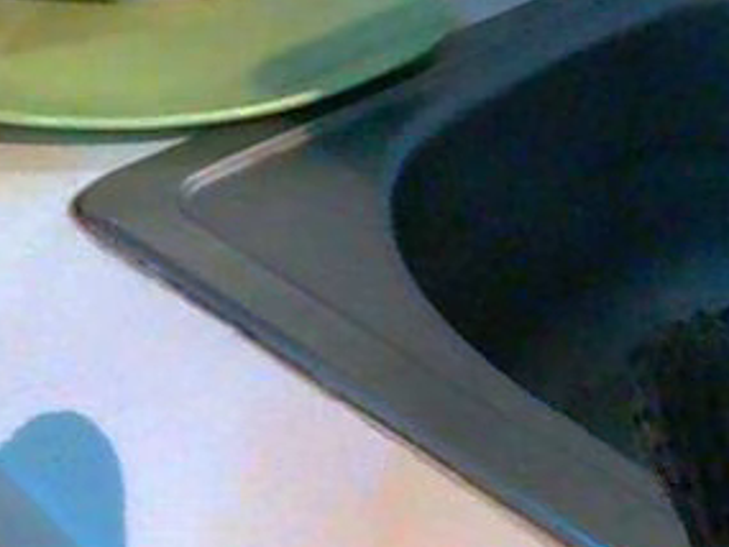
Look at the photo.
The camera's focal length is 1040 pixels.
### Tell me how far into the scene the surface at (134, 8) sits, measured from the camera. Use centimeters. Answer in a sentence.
The distance between the lens and the surface at (134, 8) is 37.9 centimeters.

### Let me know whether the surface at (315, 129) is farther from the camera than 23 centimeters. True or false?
True

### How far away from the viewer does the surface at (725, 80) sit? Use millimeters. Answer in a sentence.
Measured from the camera, the surface at (725, 80) is 474 millimeters away.

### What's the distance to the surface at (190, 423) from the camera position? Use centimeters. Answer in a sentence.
The surface at (190, 423) has a depth from the camera of 21.6 centimeters.

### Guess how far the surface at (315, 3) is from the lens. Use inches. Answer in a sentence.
The camera sees the surface at (315, 3) at a depth of 15.5 inches.

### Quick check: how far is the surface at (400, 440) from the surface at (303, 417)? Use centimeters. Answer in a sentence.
The direct distance between the surface at (400, 440) and the surface at (303, 417) works out to 2.1 centimeters.

